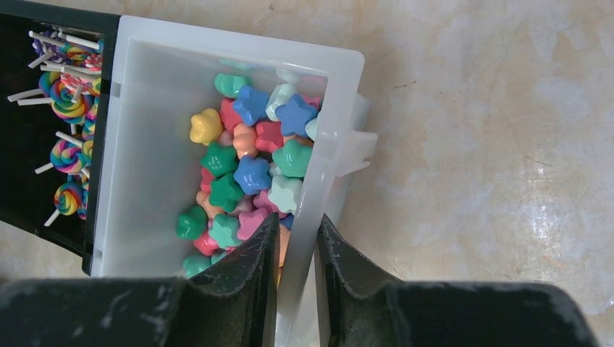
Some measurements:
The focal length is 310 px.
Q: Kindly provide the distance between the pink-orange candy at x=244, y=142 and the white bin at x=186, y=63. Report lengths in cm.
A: ~6 cm
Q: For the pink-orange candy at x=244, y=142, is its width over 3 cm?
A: No
